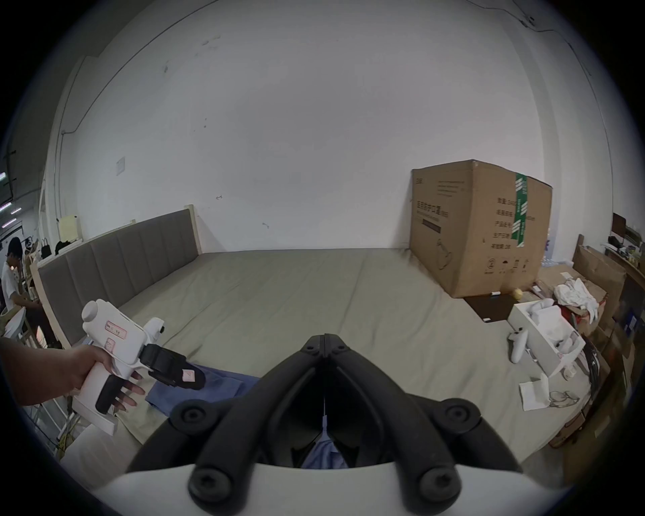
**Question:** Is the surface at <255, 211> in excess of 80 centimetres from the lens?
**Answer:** Yes

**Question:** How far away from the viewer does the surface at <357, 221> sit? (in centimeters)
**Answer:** Around 114.2 centimetres

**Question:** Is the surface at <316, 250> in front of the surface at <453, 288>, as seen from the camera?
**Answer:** No

